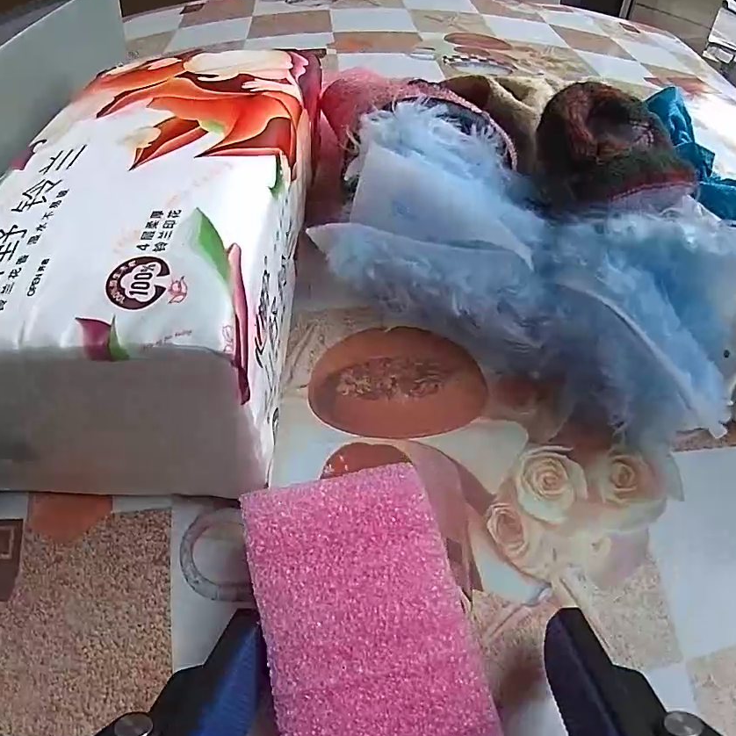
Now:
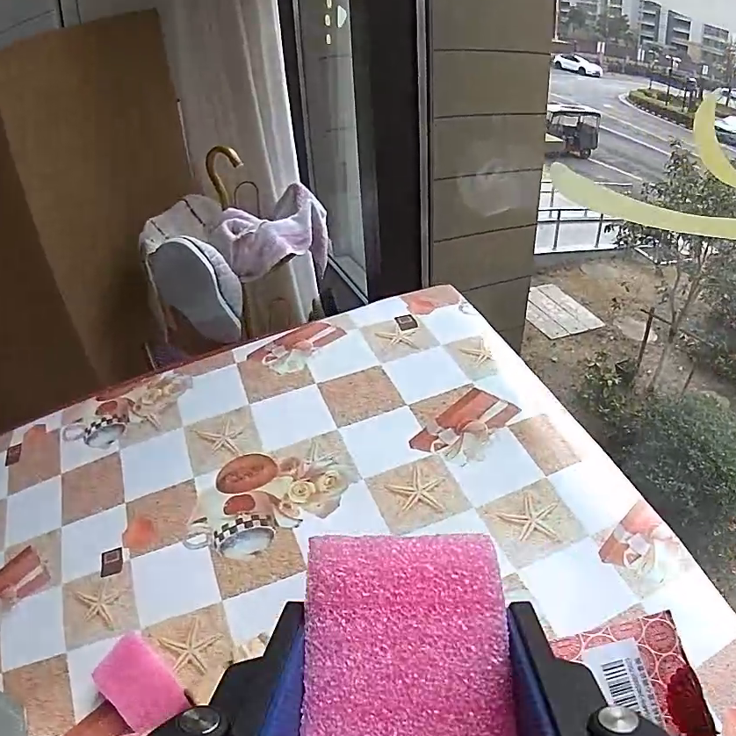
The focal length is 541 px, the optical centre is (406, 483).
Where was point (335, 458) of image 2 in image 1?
[573, 60]
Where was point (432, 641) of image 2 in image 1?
moved
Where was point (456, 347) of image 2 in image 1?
[677, 56]
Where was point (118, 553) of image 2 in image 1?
[319, 51]
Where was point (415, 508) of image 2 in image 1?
hidden
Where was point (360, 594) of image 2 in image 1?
moved
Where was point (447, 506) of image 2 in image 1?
hidden
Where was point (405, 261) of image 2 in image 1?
hidden
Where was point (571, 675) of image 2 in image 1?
on the gripper
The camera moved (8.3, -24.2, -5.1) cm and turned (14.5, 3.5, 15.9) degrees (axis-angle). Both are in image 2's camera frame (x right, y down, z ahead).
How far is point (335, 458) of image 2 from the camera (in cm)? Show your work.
Same point in image 1: (573, 60)
Lens distortion: too large to triangulate
Depth ≈ 44.3 cm
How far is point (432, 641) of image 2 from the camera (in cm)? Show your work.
Same point in image 1: it moved, so can't triangulate
Depth ≈ 10.7 cm
